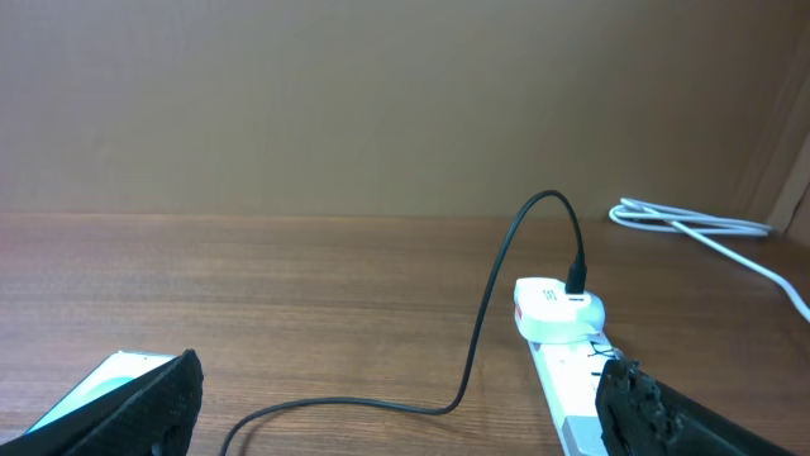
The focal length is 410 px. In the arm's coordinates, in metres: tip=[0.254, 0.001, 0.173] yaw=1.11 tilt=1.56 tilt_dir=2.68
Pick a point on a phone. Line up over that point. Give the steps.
Phone: pixel (124, 365)
Where the gripper would land: below the picture
Error right in the picture ≈ -0.234 m
Error up in the picture ≈ 0.191 m
Picture right, in the arm's axes = (cos(yaw), sin(yaw)) = (cos(1.11), sin(1.11)) = (0.445, 0.896)
Picture up, in the arm's axes = (-sin(yaw), cos(yaw)) = (-0.896, 0.445)
Move = error right * picture right + error up * picture up = -0.234 * (0.445, 0.896) + 0.191 * (-0.896, 0.445) = (-0.275, -0.125) m
Goal = tip + move = (0.254, 0.001) + (-0.275, -0.125) = (-0.021, -0.124) m
Length of the move = sqrt((-0.275)^2 + (-0.125)^2) = 0.302 m
Lined up already (within 0.02 m)? 0.302 >= 0.02, so no
